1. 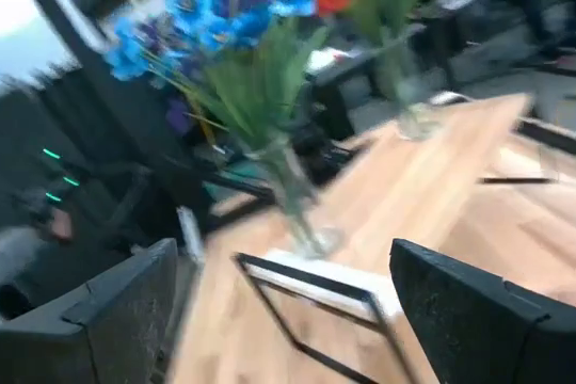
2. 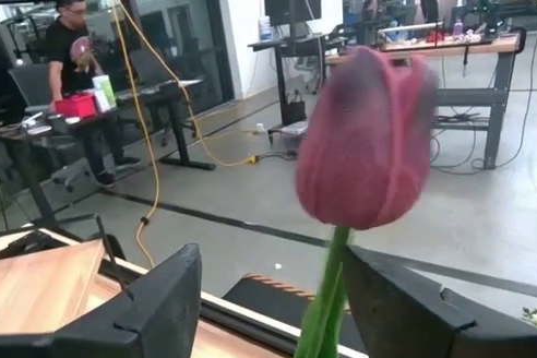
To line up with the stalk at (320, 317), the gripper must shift right.
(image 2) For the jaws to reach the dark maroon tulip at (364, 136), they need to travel 23 mm right, 37 mm up and 4 mm forward.
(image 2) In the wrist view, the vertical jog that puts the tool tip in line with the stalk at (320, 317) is 22 mm down.
